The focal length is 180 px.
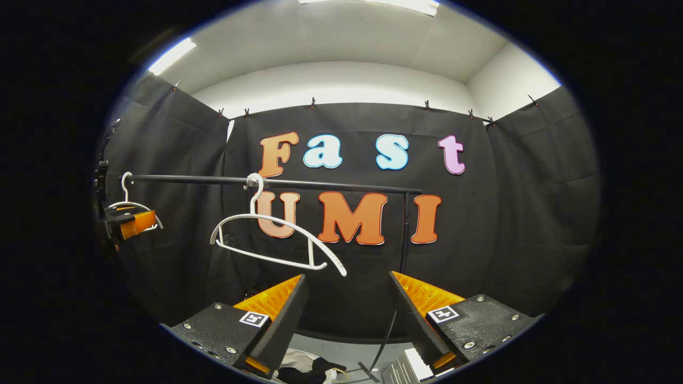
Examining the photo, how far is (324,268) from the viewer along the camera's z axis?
0.944 metres

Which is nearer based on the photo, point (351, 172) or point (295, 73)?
point (351, 172)

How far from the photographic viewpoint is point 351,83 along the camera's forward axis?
45.23 inches

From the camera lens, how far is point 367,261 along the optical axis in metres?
0.917

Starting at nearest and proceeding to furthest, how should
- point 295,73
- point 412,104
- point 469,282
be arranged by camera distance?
point 469,282 → point 412,104 → point 295,73

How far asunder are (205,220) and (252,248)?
420 millimetres

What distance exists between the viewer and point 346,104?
1.074m

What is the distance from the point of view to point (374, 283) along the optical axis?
89.8 cm

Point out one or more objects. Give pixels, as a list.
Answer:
- bare hanger (272,240)
- thin dark strap (379,353)

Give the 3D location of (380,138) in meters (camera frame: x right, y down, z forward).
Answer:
(0.233, -0.407, 1.000)

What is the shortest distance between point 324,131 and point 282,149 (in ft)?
1.055

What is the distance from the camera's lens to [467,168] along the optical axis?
905 mm

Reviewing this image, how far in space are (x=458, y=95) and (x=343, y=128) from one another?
3.922 ft

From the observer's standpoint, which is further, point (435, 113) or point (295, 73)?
point (295, 73)

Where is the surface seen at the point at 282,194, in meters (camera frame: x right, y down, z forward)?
(-0.378, -0.010, 1.003)

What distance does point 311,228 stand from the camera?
957 mm

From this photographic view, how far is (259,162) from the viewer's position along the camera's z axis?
43.10 inches

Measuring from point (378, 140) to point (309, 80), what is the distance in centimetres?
98.2
